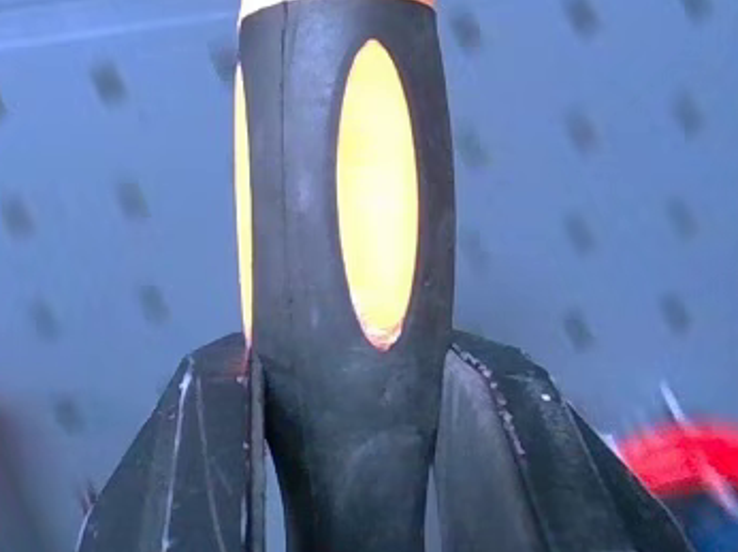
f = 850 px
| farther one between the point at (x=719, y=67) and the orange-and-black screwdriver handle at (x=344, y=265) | The point at (x=719, y=67) |
